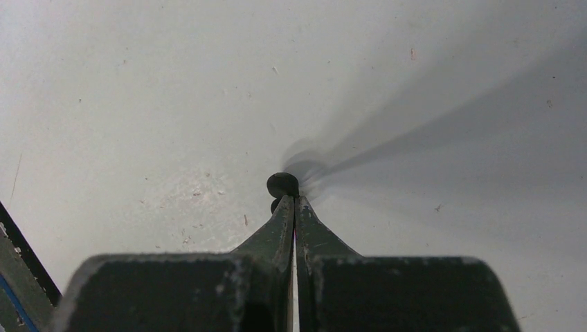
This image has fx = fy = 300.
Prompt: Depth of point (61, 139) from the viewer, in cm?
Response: approx. 22.7 cm

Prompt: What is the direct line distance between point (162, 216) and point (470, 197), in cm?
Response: approx. 19.0 cm

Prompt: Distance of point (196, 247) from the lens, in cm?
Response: approx. 20.5 cm

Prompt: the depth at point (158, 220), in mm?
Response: approx. 211 mm

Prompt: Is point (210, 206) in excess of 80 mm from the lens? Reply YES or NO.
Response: YES

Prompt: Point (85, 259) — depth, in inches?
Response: approx. 10.2 in

